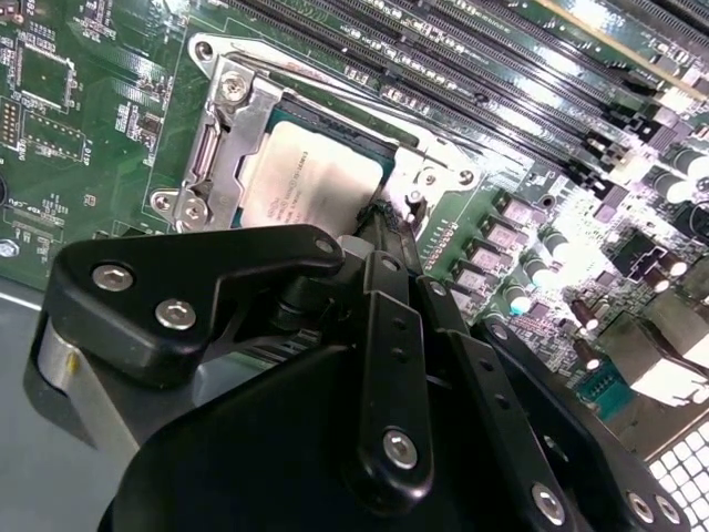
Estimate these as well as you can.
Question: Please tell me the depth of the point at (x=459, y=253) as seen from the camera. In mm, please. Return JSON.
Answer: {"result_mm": 170}

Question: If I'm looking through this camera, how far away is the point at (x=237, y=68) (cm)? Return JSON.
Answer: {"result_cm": 13.3}

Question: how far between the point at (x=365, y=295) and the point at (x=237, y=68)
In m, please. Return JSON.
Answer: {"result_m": 0.083}

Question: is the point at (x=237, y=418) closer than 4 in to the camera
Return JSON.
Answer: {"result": true}

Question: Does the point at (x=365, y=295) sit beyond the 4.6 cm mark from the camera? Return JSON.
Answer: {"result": true}

